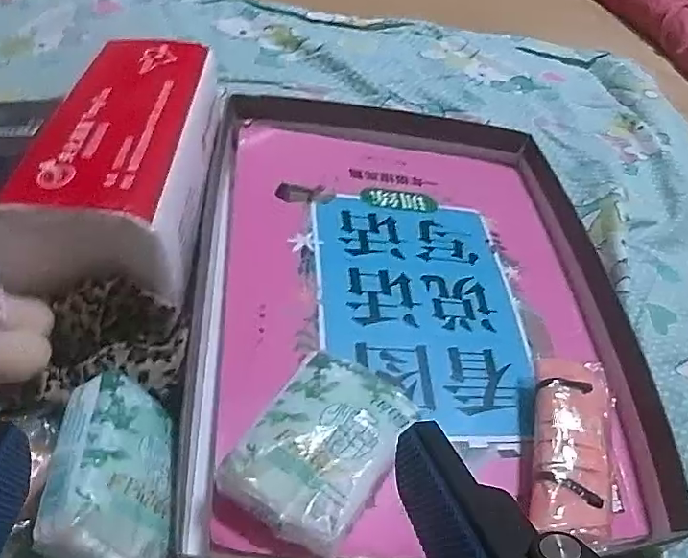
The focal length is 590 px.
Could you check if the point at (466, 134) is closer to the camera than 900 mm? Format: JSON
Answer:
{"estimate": true}
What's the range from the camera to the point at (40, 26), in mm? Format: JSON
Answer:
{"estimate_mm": 480}
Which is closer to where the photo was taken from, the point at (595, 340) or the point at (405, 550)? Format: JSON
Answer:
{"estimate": "point at (405, 550)"}
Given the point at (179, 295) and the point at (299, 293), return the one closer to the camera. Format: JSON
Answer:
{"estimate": "point at (179, 295)"}
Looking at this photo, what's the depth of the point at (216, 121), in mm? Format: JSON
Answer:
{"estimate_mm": 346}
